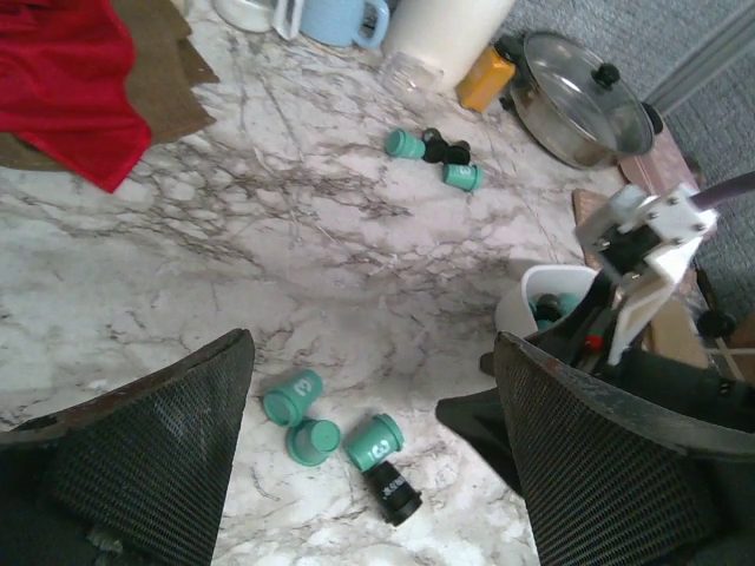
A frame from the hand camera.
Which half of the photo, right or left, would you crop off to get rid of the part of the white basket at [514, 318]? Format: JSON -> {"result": "right"}
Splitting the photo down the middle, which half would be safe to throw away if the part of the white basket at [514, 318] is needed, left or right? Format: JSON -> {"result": "left"}
